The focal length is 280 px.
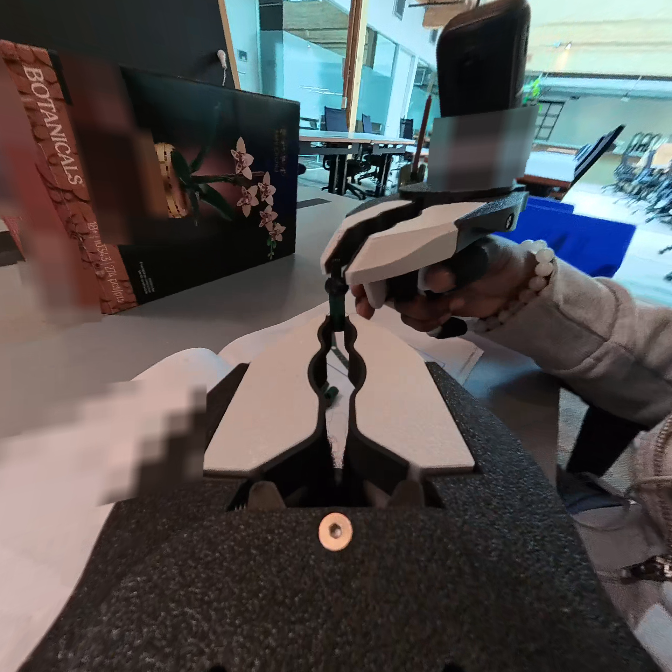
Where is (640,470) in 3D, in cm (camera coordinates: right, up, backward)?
(17.6, -7.8, -16.3)

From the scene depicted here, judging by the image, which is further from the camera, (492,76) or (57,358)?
(57,358)

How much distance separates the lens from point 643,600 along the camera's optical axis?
13.7 cm

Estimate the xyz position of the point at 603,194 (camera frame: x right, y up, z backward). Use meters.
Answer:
(4.750, 2.516, -4.998)

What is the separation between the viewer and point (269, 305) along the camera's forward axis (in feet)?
1.056

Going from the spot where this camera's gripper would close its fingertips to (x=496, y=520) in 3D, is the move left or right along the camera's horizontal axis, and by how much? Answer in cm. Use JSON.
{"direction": "right", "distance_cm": 3.1}

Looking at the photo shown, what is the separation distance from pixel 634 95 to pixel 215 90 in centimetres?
737.9

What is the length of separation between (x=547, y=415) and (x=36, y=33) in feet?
1.767

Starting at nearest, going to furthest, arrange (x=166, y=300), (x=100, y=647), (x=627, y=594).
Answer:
1. (x=100, y=647)
2. (x=627, y=594)
3. (x=166, y=300)

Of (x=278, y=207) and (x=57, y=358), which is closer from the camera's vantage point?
(x=57, y=358)

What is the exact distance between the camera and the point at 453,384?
0.282 feet

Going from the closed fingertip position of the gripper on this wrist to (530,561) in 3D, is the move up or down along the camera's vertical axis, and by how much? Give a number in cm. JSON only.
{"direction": "down", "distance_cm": 4.5}

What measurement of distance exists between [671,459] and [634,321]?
0.106m

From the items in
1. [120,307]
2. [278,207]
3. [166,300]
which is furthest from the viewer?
[278,207]

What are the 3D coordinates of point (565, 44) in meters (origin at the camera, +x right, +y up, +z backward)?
(3.622, 4.601, -4.458)

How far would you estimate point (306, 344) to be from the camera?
0.341 feet

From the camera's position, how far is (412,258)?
0.122 meters

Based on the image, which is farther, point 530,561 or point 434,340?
point 434,340

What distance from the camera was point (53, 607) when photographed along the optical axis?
11.7cm

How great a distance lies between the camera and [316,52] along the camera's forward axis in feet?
15.027

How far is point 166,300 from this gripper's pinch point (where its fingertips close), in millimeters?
249

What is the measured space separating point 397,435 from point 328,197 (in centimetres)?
87.6

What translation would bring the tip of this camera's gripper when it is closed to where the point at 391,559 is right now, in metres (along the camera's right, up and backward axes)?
(0.009, -0.045, 0.098)

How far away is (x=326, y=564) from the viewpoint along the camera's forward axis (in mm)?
46

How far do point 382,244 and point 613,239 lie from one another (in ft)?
1.409

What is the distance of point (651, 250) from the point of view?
3.351 meters

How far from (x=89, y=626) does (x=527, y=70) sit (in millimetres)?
7235
